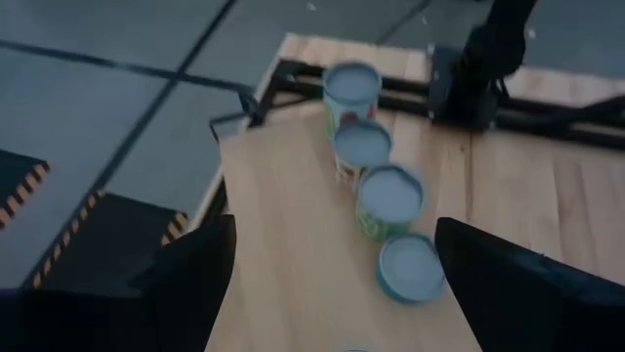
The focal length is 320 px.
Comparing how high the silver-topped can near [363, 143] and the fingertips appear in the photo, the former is higher.
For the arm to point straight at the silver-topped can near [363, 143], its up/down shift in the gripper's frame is 2.4cm down.
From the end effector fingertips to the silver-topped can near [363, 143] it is 23.7cm.
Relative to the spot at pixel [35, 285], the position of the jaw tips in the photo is higher.
